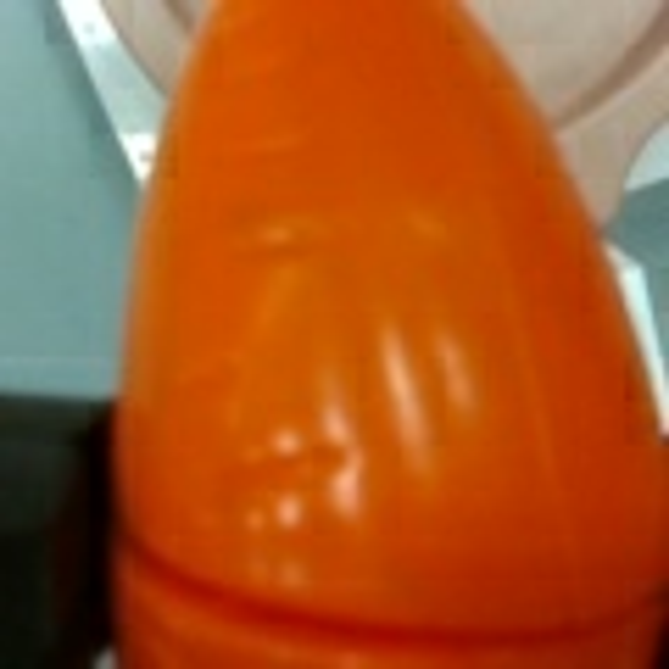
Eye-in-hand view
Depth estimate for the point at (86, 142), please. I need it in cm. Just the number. 20.0
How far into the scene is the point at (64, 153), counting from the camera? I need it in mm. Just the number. 201
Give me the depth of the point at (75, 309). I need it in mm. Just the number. 215
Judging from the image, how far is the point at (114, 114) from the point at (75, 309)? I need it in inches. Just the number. 2.2
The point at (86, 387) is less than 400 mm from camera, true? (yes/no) Yes
